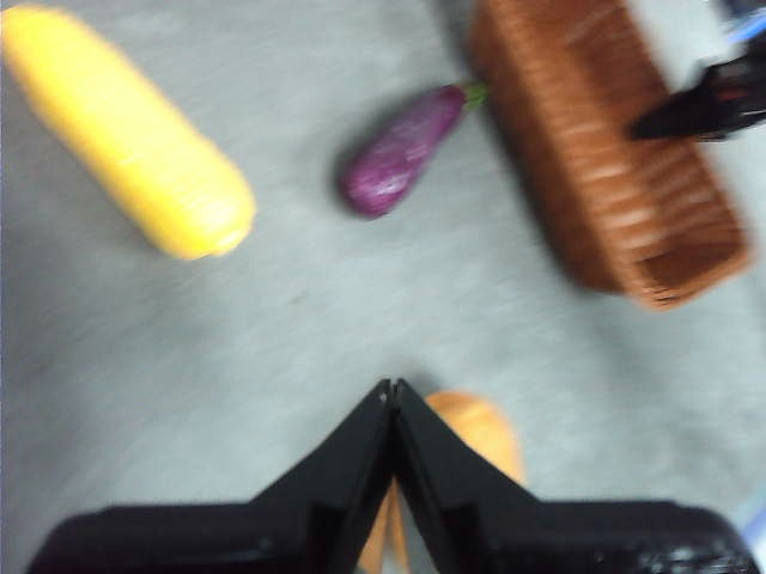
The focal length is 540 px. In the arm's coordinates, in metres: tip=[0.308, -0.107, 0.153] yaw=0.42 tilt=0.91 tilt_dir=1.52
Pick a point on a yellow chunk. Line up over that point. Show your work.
Yellow chunk: at (165, 173)
Going straight down, the gripper lands at: (235, 461)
Offset right in the image ≈ -0.054 m
Offset up in the image ≈ 0.110 m
Image right, in the arm's axes = (cos(yaw), sin(yaw)) = (cos(0.42), sin(0.42)) = (0.913, 0.408)
Image up, in the arm's axes = (-sin(yaw), cos(yaw)) = (-0.408, 0.913)
Move = offset right × image right + offset up × image up = -0.054 × (0.913, 0.408) + 0.110 × (-0.408, 0.913) = (-0.094, 0.078) m
Goal = tip + move = (0.308, -0.107) + (-0.094, 0.078) = (0.214, -0.029) m
Distance to move = √((-0.094)² + 0.078²) = 0.122 m
Lined up before the move (within 0.02 m)? 0.122 ≥ 0.02, so no
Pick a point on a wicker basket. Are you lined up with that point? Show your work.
Wicker basket: at (644, 226)
Going straight down, the gripper lands at: (235, 461)
Offset right in the image ≈ 0.334 m
Offset up in the image ≈ 0.215 m
Image right, in the arm's axes = (cos(yaw), sin(yaw)) = (cos(0.42), sin(0.42)) = (0.913, 0.408)
Image up, in the arm's axes = (-sin(yaw), cos(yaw)) = (-0.408, 0.913)
Move = offset right × image right + offset up × image up = 0.334 × (0.913, 0.408) + 0.215 × (-0.408, 0.913) = (0.217, 0.333) m
Goal = tip + move = (0.308, -0.107) + (0.217, 0.333) = (0.525, 0.226) m
Distance to move = √(0.217² + 0.333²) = 0.397 m
Lined up (within 0.02 m)? 0.397 ≥ 0.02, so no
